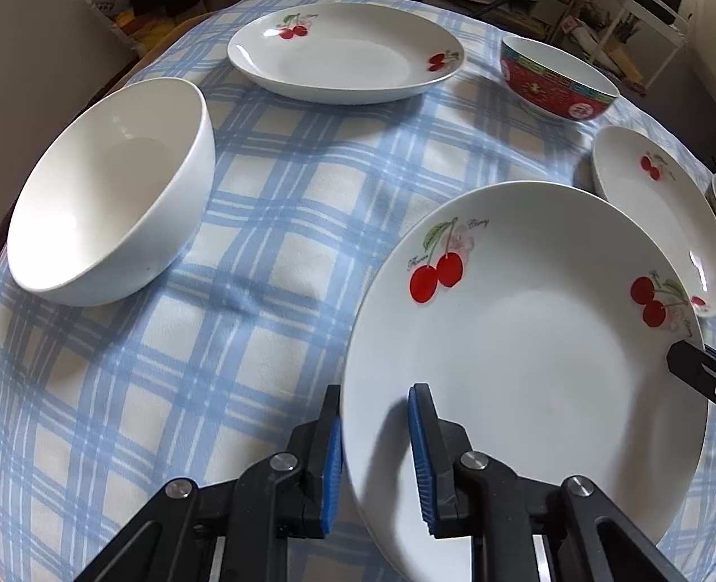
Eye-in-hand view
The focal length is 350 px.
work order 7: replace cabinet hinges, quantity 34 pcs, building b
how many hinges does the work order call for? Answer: 34 pcs
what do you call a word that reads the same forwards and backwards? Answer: it's called a palindrome, like "level".
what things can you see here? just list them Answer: plates, bowls, checked tablecloth, black gripper
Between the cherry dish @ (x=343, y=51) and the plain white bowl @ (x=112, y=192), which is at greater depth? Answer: the cherry dish
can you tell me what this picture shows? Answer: it shows white plates with cherry designs and a couple of bowls laid out on a checked cloth, with black gripper jaws reaching in at the front.
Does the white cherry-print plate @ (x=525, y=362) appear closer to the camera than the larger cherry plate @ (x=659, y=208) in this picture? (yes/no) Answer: yes
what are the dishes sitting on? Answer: they're on a blue and white checked tablecloth.
